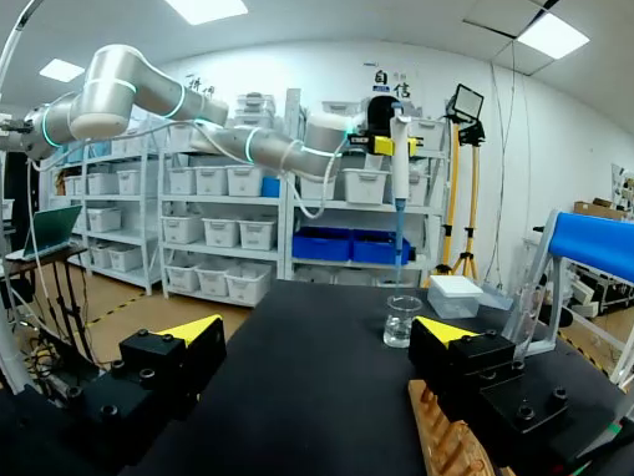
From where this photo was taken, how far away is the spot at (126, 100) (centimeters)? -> The spot at (126, 100) sits about 34.6 centimeters away.
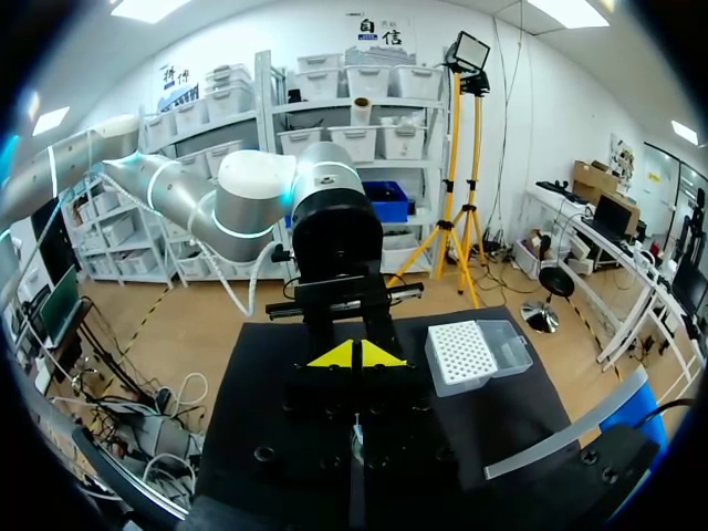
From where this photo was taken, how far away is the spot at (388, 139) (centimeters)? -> The spot at (388, 139) sits about 131.3 centimeters away.
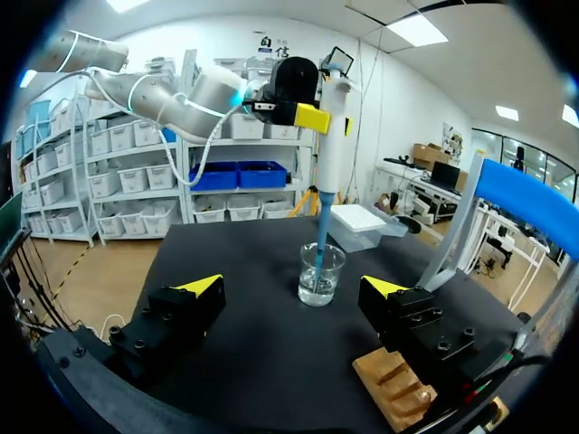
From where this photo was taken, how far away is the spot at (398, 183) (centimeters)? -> The spot at (398, 183) sits about 271.3 centimeters away.
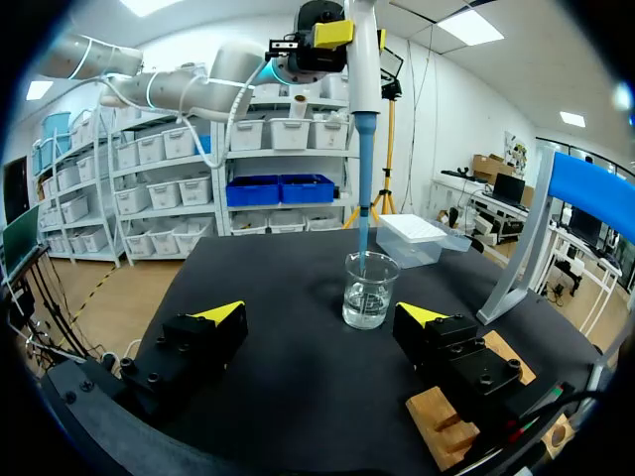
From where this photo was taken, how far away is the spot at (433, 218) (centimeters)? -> The spot at (433, 218) sits about 255.9 centimeters away.
